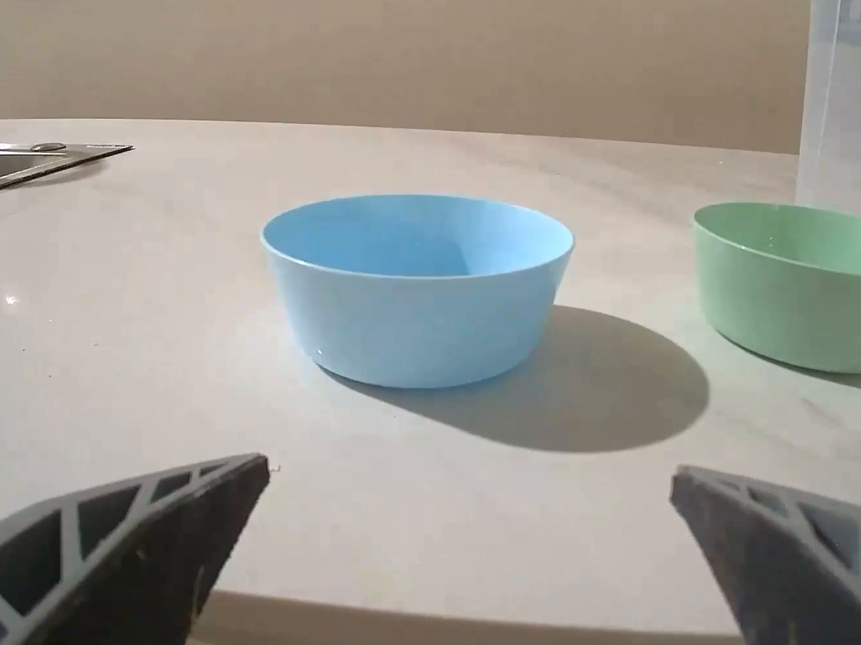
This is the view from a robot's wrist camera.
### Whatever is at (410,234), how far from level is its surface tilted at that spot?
about 74°

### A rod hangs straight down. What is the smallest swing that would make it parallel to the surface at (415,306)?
about 14°

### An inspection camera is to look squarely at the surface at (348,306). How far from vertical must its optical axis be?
about 75°

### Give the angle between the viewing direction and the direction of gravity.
about 66°

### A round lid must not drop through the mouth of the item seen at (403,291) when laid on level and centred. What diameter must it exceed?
about 11 cm

